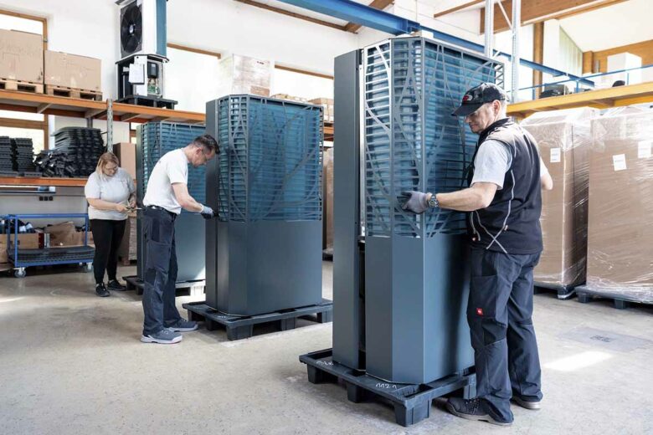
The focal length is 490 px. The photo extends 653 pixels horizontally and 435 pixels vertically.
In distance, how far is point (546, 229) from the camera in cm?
560

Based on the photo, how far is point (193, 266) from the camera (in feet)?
18.5

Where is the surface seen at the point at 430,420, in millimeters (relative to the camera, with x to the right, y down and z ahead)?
(541, 1053, 2555)

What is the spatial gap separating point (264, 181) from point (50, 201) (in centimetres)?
581

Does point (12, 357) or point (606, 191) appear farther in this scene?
point (606, 191)

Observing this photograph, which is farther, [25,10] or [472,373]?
[25,10]

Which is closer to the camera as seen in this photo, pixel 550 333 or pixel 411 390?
pixel 411 390

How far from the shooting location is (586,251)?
5.80 meters

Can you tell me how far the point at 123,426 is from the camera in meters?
2.47

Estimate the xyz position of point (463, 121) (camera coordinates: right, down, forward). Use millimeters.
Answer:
(775, -543, 2789)

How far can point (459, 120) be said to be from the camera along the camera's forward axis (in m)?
2.77

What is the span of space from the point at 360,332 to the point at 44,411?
1.76 m

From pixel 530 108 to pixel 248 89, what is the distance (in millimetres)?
4624

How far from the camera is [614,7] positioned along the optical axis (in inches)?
500

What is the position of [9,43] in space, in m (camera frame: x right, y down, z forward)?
(-4.13, -2.27, 6.41)

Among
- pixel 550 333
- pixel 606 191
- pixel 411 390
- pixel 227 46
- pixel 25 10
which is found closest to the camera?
pixel 411 390

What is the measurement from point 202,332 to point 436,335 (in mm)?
2290

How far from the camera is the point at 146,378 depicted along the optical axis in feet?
10.3

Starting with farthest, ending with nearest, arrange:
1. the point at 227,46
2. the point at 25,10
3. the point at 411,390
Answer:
the point at 227,46 > the point at 25,10 > the point at 411,390

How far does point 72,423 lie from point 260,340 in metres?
1.66

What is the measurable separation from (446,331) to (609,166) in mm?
3511

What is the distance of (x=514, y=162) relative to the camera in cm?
244

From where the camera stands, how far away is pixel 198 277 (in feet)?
18.7
